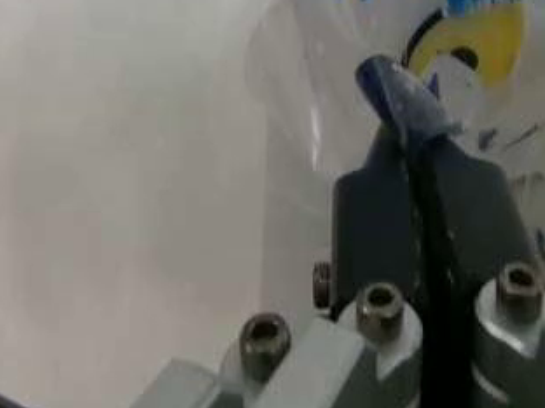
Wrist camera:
range to the point at x=159, y=25 (centimeters): 52.4
the point at x=311, y=231 depth estimate (centimeters): 47.0
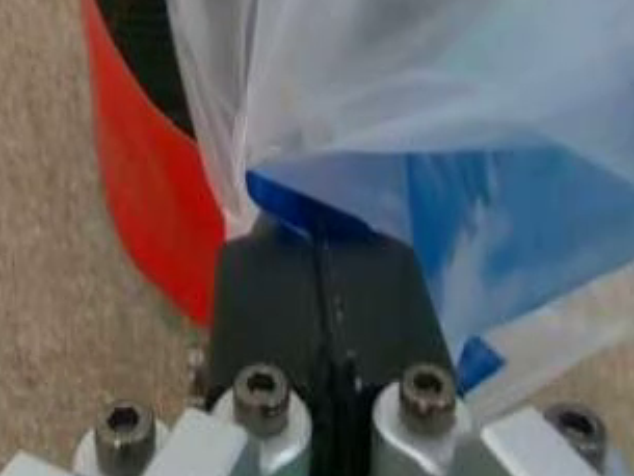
range to the point at x=200, y=450 (centimeters): 7.7
the point at x=40, y=402 depth estimate (centimeters): 31.9
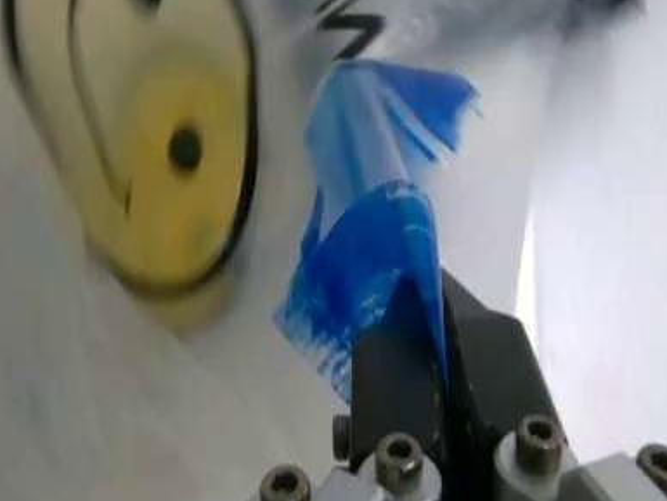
range to the point at x=153, y=210 (centimeters): 28.7
the point at x=134, y=205 depth estimate (centimeters): 29.3
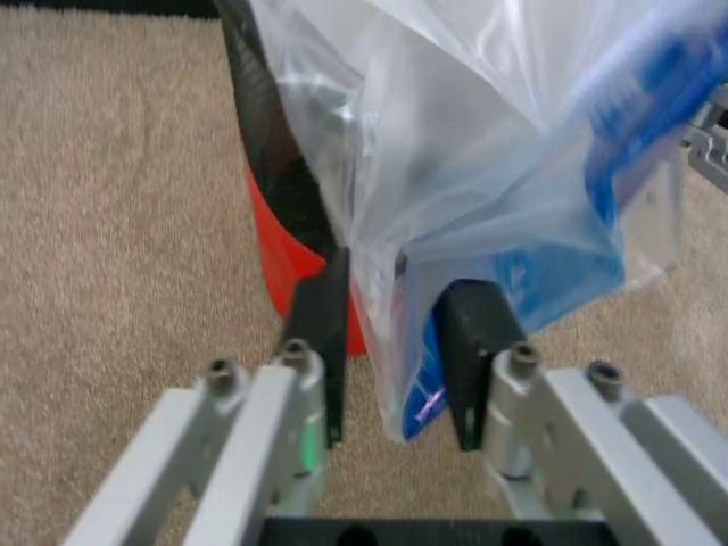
range to the point at x=215, y=212 (centimeters): 38.3
the point at x=207, y=184 depth estimate (centimeters): 39.2
